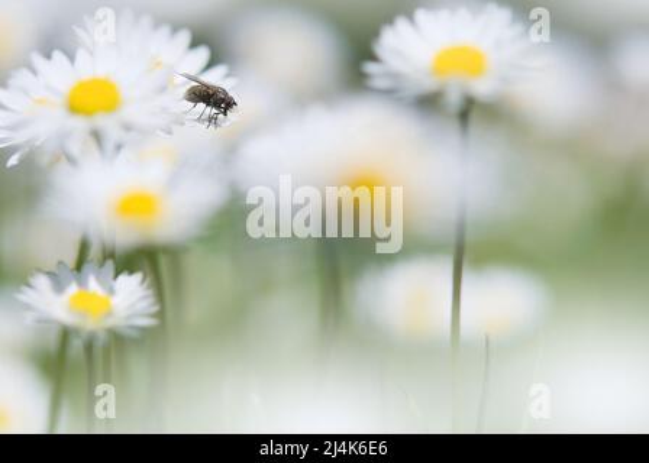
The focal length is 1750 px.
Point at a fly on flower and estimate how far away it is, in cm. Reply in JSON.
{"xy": [209, 99], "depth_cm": 22.6}
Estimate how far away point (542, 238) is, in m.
0.238
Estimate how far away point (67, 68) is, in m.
0.222
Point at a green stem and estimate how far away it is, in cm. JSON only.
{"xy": [459, 259], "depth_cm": 22.9}
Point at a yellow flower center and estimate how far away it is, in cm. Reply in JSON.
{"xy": [94, 97], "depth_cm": 21.8}
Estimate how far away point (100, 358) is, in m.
0.227
